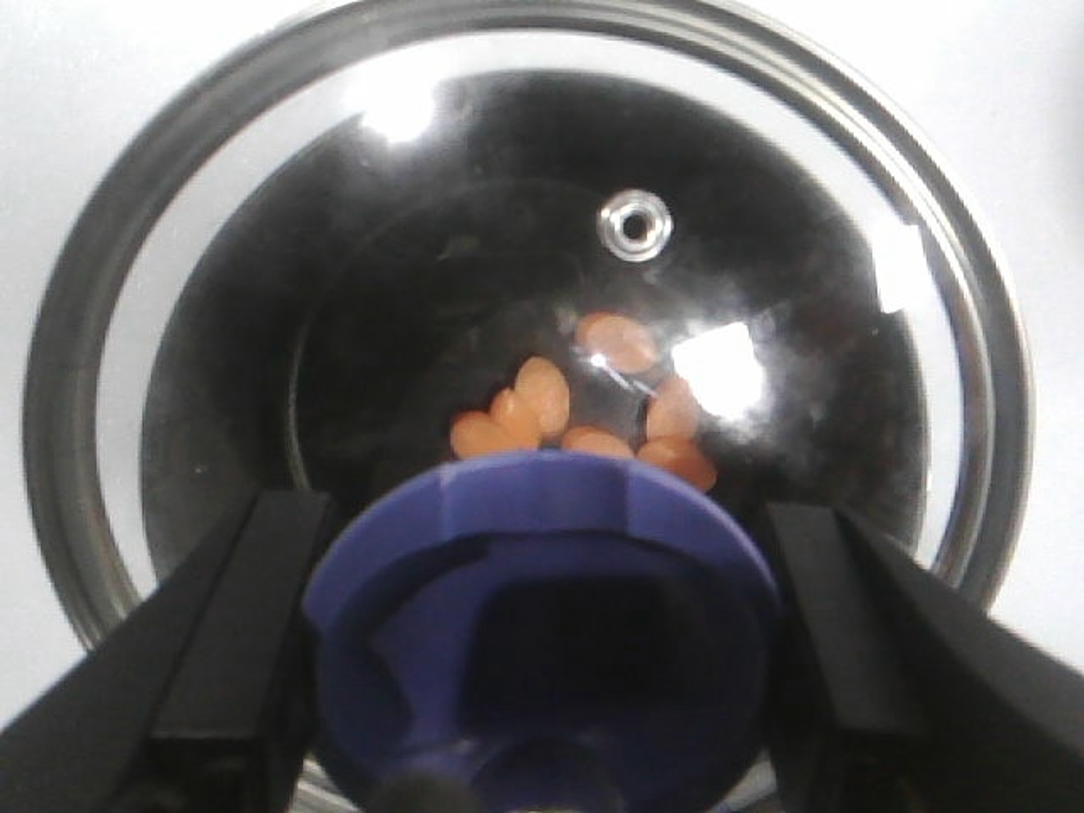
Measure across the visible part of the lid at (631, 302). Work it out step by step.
Real size ≈ 23.8 cm
Opposite edges: (37, 330), (1005, 286)
Apparent size = √((1005 − 37)² + (330 − 286)²) = 969 px
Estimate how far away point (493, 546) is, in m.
0.090
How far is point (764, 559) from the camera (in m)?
0.098
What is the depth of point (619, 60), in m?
0.232
